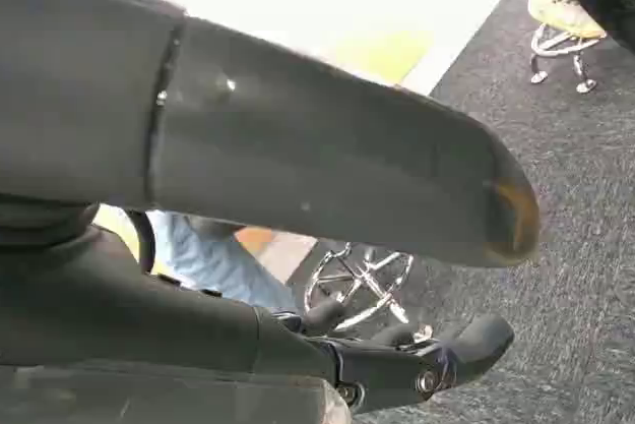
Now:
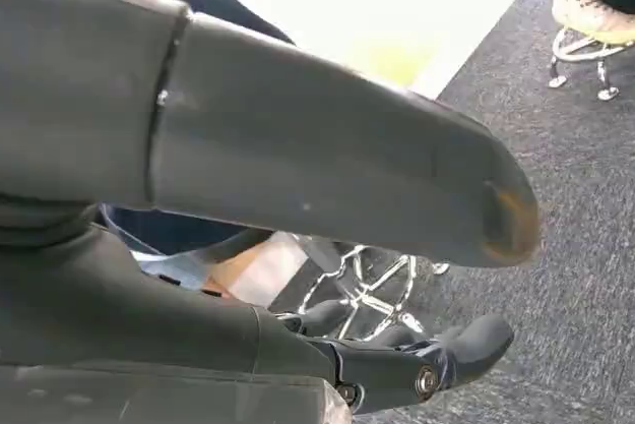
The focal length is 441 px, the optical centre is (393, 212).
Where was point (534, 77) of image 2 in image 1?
[518, 74]
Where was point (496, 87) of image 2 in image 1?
[481, 86]
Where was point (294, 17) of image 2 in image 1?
[279, 27]
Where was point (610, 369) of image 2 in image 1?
[579, 352]
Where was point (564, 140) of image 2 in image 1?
[543, 134]
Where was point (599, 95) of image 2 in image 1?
[578, 88]
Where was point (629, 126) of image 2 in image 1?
[604, 117]
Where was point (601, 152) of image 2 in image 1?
[578, 143]
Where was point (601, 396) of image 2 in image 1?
[570, 377]
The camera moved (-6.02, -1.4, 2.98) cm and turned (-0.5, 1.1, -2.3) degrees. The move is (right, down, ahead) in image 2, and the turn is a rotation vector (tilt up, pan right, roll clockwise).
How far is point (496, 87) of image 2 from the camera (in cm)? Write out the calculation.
Match in image 1: (481, 86)
Lens distortion: small
Without the rotation = (481, 86) rotated by (0.5, -1.1, 2.3) degrees = (477, 86)
Disparity in x = 477 − 496 = -19 px
Pixels from centre = 477 − 393 = 84 px
Depth = (focal length × move right − pixels from centre × move ahead) / disparity = (441 × (-6.02) − 84 × 2.98) / (-19) = (-2654.82 − 250.32) / (-19) = -2905.14 / (-19) = 152.9 cm
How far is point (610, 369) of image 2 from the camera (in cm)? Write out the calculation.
Match in image 1: (579, 352)
Lens distortion: small
Without the rotation = (579, 352) rotated by (0.5, -1.1, 2.3) degrees = (563, 354)
Disparity in x = 563 − 610 = -47 px
Pixels from centre = 563 − 393 = 170 px
Depth = (focal length × move right − pixels from centre × move ahead) / disparity = (441 × (-6.02) − 170 × 2.98) / (-47) = (-2654.82 − 506.6) / (-47) = -3161.42 / (-47) = 67.3 cm
